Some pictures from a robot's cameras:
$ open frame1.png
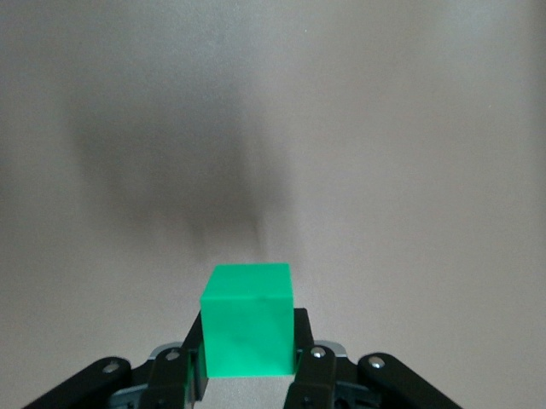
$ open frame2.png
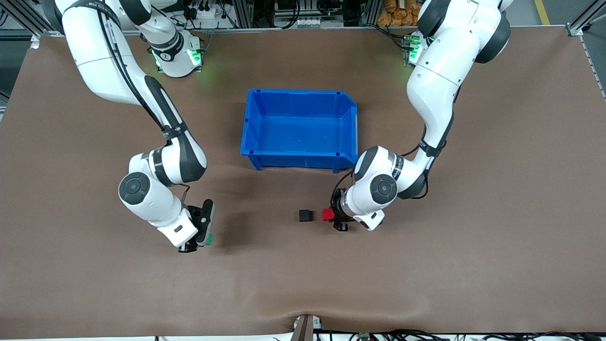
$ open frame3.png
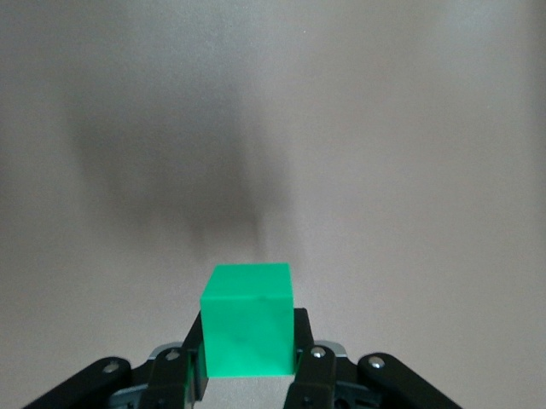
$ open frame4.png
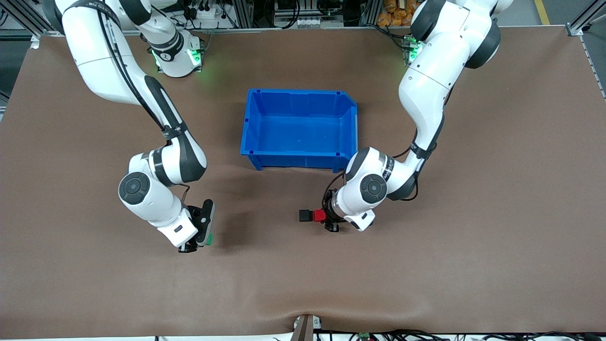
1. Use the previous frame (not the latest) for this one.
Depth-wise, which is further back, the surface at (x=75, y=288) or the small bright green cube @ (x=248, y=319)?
The surface at (x=75, y=288).
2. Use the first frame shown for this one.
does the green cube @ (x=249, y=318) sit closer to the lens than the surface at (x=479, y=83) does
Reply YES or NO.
YES.
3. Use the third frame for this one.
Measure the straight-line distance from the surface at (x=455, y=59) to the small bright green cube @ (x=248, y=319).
26.0 cm.
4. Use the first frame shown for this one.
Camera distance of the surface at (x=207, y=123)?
23.3 cm.
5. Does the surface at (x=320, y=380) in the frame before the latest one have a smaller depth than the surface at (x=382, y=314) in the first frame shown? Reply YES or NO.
YES.
